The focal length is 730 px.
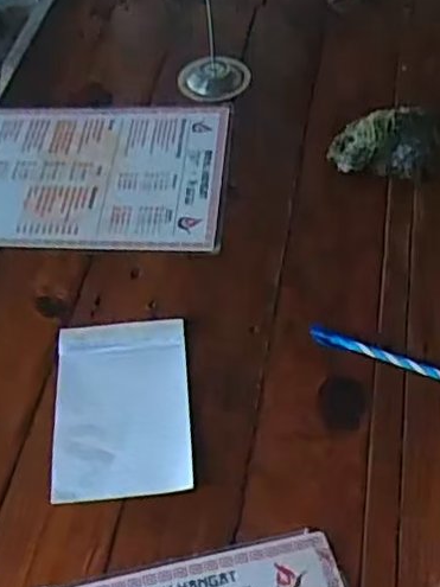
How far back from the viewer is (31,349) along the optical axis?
0.612 m

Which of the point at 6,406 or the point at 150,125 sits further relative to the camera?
the point at 150,125

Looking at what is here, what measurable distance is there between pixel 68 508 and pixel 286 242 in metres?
0.323

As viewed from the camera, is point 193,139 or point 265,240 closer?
point 265,240

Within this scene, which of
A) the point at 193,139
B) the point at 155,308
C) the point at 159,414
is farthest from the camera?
the point at 193,139

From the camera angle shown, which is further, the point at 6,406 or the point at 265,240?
the point at 265,240

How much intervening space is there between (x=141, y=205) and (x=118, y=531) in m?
0.340

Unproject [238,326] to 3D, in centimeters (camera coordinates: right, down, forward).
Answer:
(1.6, 2.9, 62.5)

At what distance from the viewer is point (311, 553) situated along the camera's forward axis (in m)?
0.487

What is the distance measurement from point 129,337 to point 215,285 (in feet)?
0.314

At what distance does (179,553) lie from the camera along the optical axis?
48.8 cm

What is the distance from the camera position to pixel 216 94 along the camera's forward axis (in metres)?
0.839

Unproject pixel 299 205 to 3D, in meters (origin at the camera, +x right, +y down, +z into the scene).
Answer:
(0.077, -0.084, 0.725)

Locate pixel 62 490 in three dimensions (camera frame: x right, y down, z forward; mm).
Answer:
(-117, 145, 522)

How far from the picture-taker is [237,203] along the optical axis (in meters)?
0.718

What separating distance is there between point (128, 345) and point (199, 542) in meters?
0.183

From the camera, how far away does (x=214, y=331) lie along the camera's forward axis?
0.621m

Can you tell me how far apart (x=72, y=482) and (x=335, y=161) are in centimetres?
41.2

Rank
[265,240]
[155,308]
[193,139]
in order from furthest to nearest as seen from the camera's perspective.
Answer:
[193,139], [265,240], [155,308]

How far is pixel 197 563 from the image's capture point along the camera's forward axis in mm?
481

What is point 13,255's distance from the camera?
68.0 cm

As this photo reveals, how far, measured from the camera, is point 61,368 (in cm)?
59.6

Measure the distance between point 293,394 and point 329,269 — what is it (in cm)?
12.7
